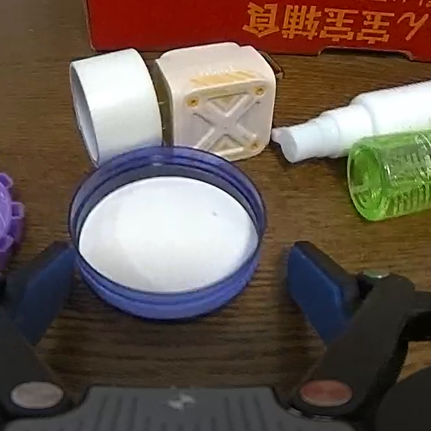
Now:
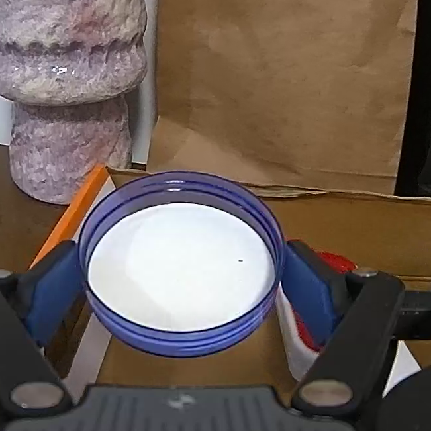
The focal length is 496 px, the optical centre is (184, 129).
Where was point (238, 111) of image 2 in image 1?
out of view
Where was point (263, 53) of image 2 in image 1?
out of view
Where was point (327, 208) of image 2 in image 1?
out of view
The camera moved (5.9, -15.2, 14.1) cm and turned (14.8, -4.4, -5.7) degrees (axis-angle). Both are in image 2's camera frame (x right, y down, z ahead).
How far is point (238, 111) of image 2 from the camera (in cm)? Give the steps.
Match in image 1: out of view, so can't triangulate
Depth: about 39.0 cm
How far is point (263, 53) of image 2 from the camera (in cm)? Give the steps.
Match in image 1: out of view, so can't triangulate
Depth: about 36.8 cm
